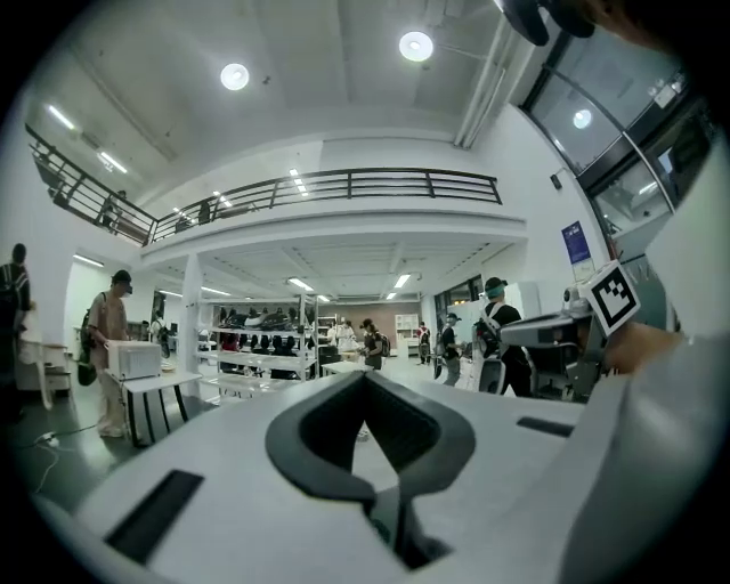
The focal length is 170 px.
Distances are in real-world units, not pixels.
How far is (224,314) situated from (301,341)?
1985mm

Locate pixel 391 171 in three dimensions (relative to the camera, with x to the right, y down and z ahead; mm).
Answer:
(479, -1887, 2473)

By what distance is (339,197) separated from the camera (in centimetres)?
241.1

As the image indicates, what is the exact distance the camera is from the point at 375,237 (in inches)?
86.69

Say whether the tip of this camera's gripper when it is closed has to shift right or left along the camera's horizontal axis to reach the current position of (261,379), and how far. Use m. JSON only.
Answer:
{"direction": "left", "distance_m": 1.617}

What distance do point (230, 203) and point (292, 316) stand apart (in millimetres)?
2444

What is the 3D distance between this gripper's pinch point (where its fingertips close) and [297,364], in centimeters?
224.2

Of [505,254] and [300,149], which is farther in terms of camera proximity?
[300,149]

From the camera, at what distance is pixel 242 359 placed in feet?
6.549

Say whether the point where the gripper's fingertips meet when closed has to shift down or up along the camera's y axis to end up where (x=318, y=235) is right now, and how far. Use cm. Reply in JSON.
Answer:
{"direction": "up", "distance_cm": 71.2}

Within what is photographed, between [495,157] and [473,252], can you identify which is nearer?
[495,157]

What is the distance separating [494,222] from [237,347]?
181.04 inches

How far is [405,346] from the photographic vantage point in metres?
5.859

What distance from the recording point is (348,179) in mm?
2455

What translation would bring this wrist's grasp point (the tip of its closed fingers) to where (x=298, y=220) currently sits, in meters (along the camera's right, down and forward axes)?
(-0.866, -0.949, 2.035)

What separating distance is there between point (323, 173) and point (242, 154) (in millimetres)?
2327

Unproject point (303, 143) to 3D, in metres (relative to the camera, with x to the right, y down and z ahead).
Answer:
(-1.199, -2.973, 2.825)

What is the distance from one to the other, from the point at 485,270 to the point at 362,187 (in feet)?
9.731

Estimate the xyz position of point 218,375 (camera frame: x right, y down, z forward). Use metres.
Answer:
(-2.380, 1.468, 2.168)

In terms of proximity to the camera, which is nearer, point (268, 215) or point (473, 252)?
point (268, 215)

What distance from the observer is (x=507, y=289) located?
217.6 centimetres

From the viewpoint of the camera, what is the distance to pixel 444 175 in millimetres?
2498

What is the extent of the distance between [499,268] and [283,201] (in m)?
4.029

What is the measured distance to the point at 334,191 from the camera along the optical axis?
2463 mm

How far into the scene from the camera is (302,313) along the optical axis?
1985mm
